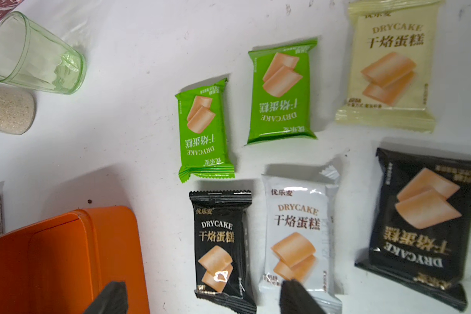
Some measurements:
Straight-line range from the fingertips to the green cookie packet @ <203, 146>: 5 in.
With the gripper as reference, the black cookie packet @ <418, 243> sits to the right.
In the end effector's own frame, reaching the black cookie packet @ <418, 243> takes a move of 5 in to the right, 1 in down and 2 in forward.
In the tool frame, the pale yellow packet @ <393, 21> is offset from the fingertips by 5 in to the right, 3 in up and 5 in forward.
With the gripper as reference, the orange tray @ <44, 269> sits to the left.
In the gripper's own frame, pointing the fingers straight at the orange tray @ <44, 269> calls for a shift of 8 in to the left and 7 in down.
